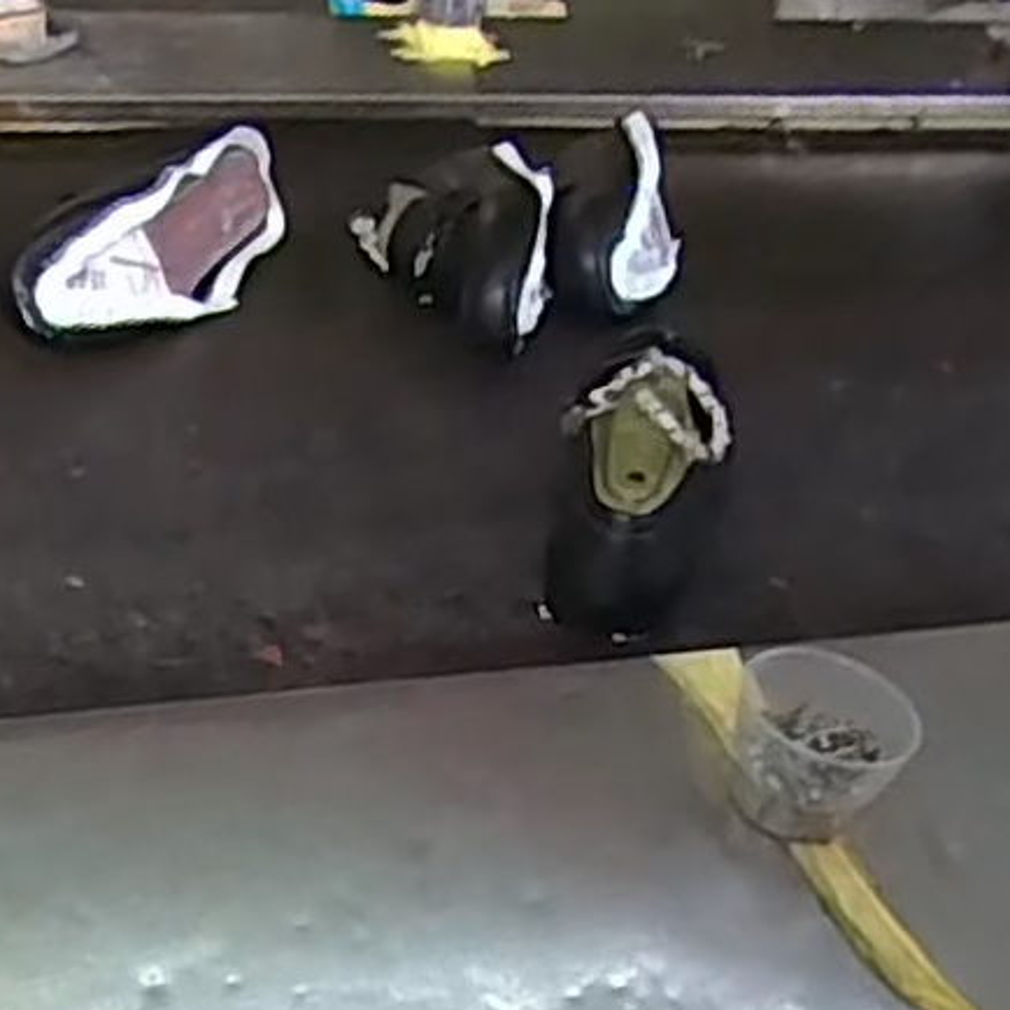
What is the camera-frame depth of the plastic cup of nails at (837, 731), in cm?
55.3
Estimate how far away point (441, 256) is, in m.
0.919
